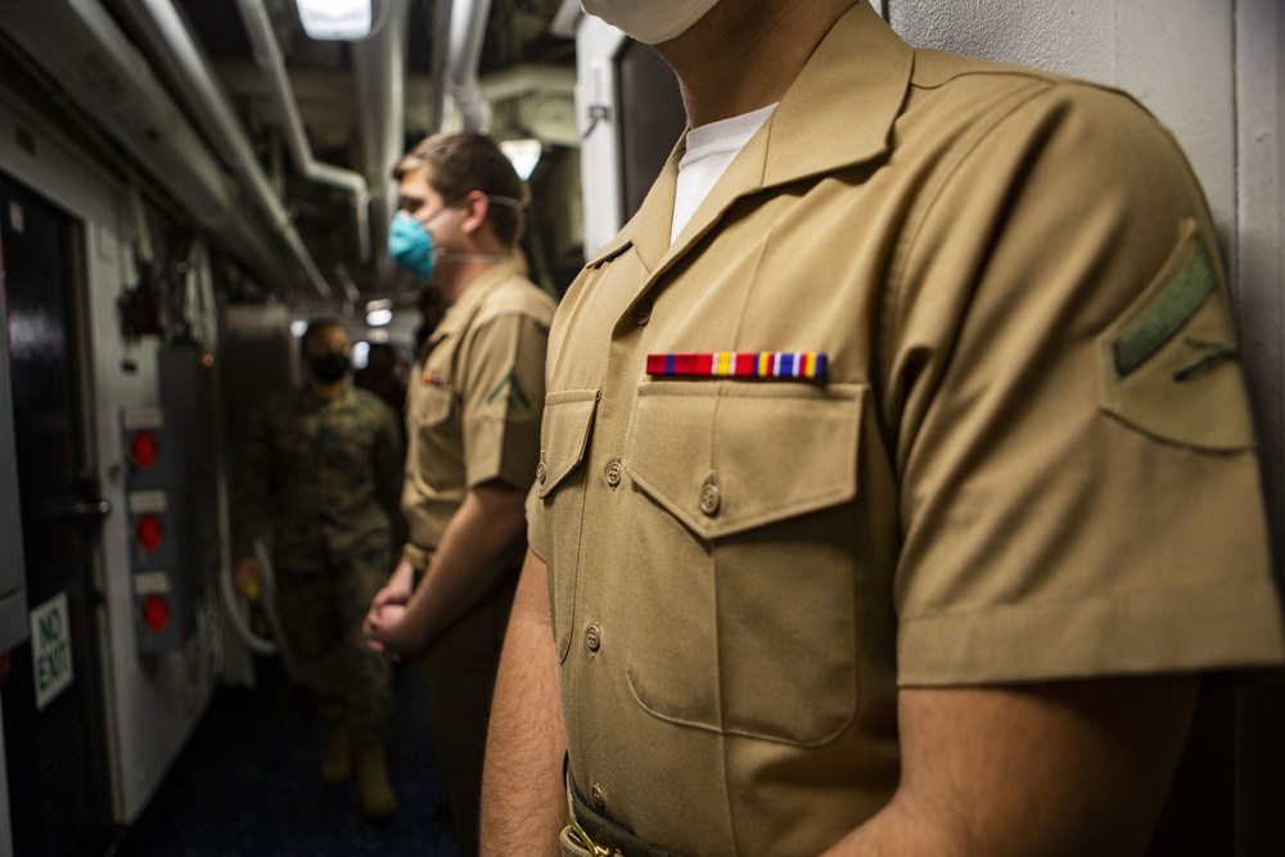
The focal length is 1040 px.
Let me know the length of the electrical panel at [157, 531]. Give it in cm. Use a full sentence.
The estimated length of the electrical panel at [157, 531] is 67.3 centimetres.
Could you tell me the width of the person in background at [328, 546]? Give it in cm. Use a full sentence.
The person in background at [328, 546] is roughly 49.4 centimetres across.
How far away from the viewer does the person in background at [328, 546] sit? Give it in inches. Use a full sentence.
The person in background at [328, 546] appears at a camera distance of 125.4 inches.
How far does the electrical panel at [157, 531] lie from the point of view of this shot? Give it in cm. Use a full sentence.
The depth of the electrical panel at [157, 531] is 288.2 centimetres.
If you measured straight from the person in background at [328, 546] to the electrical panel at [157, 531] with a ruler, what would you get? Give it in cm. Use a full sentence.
Going straight from the person in background at [328, 546] to the electrical panel at [157, 531] covers 49.4 centimetres.
